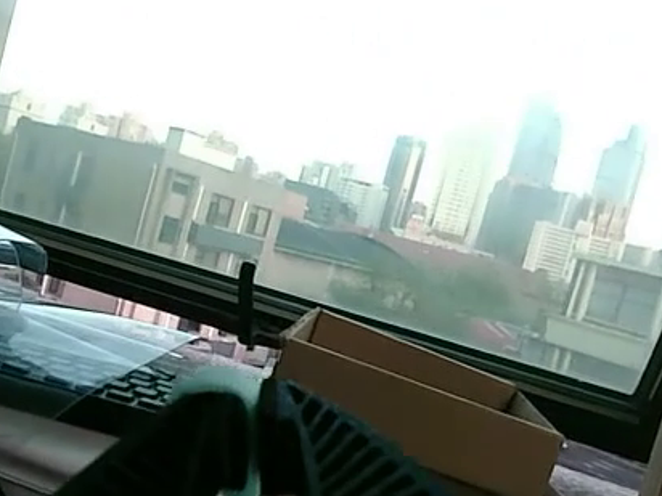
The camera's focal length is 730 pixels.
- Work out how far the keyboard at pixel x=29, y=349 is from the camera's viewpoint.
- Close to 16.6 in.
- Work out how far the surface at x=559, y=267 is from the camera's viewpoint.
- Close to 24.9 in.
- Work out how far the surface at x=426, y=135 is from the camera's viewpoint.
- Close to 24.6 in.
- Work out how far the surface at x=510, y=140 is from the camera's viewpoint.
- Close to 24.1 in.
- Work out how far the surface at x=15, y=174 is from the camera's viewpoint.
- Close to 27.7 in.
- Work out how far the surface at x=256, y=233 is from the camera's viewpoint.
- Close to 26.7 in.
